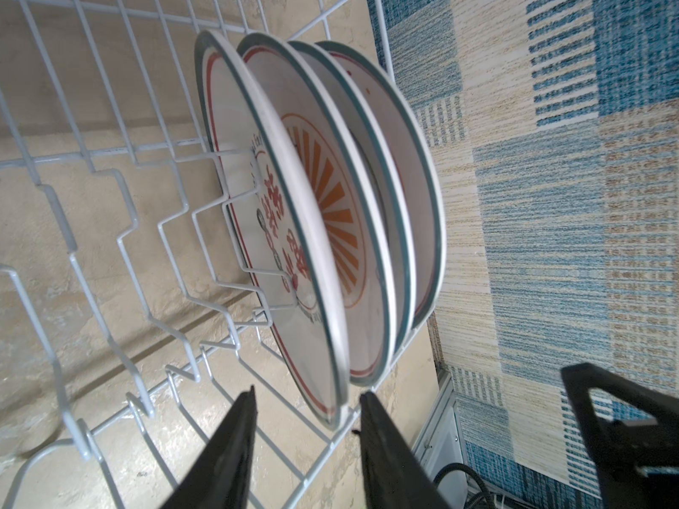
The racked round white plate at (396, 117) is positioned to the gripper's right.
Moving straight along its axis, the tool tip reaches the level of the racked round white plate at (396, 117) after 8.0 cm.
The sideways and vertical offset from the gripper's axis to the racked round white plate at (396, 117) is 3.9 cm to the right and 7.9 cm up.
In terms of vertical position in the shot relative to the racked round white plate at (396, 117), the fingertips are further down.
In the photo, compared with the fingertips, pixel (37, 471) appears lower.
